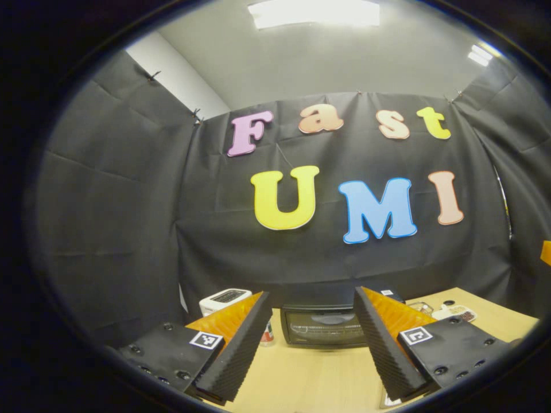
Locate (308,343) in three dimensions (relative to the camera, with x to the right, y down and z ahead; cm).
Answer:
(7.8, 48.8, 41.5)

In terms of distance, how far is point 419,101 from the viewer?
0.81m

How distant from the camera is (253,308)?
0.12 meters

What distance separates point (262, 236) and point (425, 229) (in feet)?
2.65

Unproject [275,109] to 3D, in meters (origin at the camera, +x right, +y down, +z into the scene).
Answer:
(-0.027, -0.779, 1.137)

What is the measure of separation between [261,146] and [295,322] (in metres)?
1.01

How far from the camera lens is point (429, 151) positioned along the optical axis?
28.95 inches

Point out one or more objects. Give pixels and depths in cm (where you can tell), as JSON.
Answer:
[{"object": "electric oven", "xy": [322, 326], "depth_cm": 40.5}, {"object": "wooden table", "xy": [311, 373]}, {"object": "small bottle", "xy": [267, 333]}, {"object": "white toaster", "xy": [223, 297], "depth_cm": 61.7}, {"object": "divided dish", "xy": [455, 313]}]

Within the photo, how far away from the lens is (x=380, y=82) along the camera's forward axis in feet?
5.63

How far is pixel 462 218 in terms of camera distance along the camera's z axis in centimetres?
58.6

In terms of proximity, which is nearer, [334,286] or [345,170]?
[334,286]

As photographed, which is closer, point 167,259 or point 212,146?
point 167,259

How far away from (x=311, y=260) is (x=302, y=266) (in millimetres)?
56

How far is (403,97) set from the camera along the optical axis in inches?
33.72

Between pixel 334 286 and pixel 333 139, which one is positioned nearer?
pixel 334 286

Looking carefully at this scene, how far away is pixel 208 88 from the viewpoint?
204.1 cm

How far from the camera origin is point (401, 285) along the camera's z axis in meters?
0.64

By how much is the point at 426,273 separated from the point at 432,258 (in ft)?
0.31
